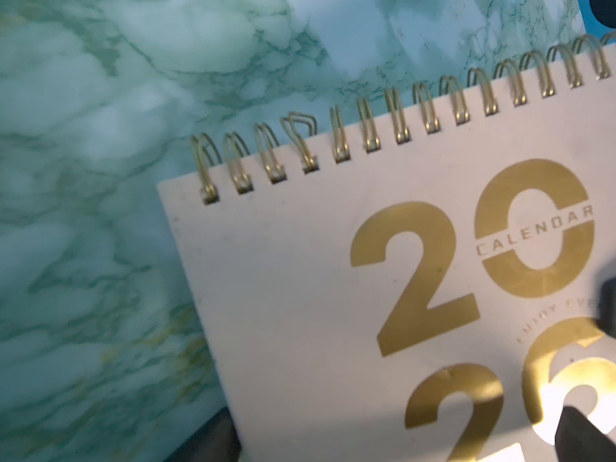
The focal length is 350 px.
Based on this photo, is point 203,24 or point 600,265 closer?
point 600,265

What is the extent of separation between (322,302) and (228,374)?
1.11 inches

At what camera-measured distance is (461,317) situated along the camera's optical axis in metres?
0.09

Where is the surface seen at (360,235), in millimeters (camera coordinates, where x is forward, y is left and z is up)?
(88, -14, -1)

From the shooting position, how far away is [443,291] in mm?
88

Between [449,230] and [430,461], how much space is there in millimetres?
60

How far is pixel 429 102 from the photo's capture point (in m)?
0.09

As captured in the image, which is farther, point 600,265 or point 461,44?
point 461,44

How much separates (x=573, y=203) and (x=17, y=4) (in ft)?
0.46

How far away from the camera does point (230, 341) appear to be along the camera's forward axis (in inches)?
3.64

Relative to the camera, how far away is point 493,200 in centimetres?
8.4

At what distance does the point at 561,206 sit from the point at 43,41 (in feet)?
0.43

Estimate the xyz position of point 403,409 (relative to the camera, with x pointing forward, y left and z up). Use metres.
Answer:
(0.090, -0.026, -0.045)

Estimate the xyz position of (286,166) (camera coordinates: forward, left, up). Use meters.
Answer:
(0.090, 0.004, 0.015)

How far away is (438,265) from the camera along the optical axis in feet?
0.29

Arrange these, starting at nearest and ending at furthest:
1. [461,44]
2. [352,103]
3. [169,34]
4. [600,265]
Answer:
[600,265] → [169,34] → [352,103] → [461,44]

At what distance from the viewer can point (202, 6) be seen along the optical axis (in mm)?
110

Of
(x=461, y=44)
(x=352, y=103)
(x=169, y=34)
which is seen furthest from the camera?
(x=461, y=44)

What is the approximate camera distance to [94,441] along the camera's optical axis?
0.09m

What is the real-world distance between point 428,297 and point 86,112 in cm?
9.2

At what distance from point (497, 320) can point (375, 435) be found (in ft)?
0.14

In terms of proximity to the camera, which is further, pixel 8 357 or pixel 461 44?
pixel 461 44

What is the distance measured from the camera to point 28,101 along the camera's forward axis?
0.09 m
